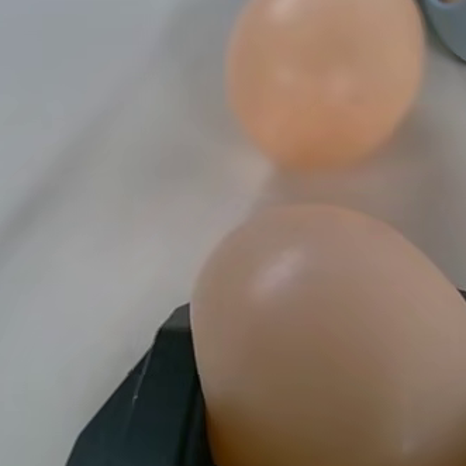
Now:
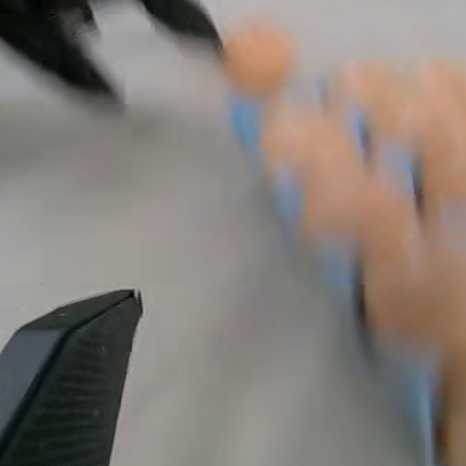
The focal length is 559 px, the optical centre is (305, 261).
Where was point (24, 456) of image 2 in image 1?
on the gripper
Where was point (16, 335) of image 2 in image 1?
on the gripper
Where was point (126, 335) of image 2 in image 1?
on the gripper
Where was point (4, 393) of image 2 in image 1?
on the gripper
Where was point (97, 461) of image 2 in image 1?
on the gripper
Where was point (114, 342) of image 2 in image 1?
on the gripper
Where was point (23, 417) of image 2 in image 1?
on the gripper
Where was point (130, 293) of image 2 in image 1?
on the gripper
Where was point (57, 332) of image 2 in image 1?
on the gripper
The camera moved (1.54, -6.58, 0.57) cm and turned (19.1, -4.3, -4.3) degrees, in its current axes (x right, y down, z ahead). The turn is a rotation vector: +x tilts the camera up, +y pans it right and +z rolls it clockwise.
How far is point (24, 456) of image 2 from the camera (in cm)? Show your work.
Match in image 1: it moves with the camera, so can't triangulate
Depth: about 6.0 cm
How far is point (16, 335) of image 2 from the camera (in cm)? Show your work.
Match in image 1: it moves with the camera, so can't triangulate
Depth: about 7.5 cm
